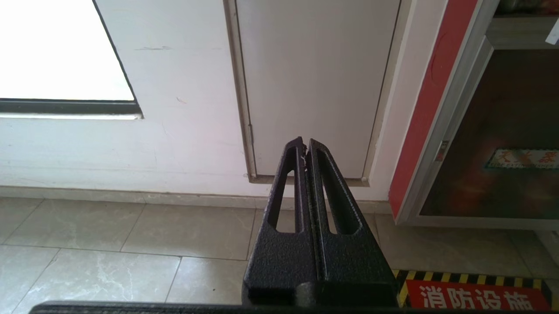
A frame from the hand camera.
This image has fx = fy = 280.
(1) The point at (291, 80) or the point at (165, 206), farther from camera? Use a full sentence.
Solution: Between the point at (291, 80) and the point at (165, 206), the greater distance from the camera belongs to the point at (165, 206).
(2) If I'm looking through this camera, how far away is the point at (33, 45)? In m, please. Use a full sentence.
Solution: The point at (33, 45) sits 1.089m from the camera.
(3) Which is the far one, the point at (201, 41) or the point at (177, 173)? Use a full sentence.
Solution: Depth comparison of the point at (201, 41) and the point at (177, 173): the farther is the point at (177, 173).
